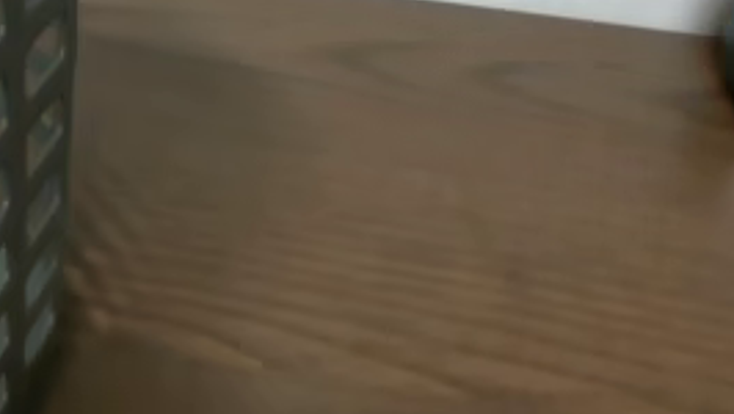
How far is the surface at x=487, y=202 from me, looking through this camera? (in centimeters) The surface at x=487, y=202 sits about 42.2 centimeters away.
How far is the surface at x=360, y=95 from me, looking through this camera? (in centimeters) The surface at x=360, y=95 sits about 48.8 centimeters away.
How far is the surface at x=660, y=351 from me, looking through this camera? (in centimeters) The surface at x=660, y=351 sits about 35.9 centimeters away.
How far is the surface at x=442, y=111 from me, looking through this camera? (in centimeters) The surface at x=442, y=111 sits about 48.6 centimeters away.
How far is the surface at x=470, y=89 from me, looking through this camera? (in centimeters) The surface at x=470, y=89 sits about 51.0 centimeters away.
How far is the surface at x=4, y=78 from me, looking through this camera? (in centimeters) The surface at x=4, y=78 sits about 18.4 centimeters away.
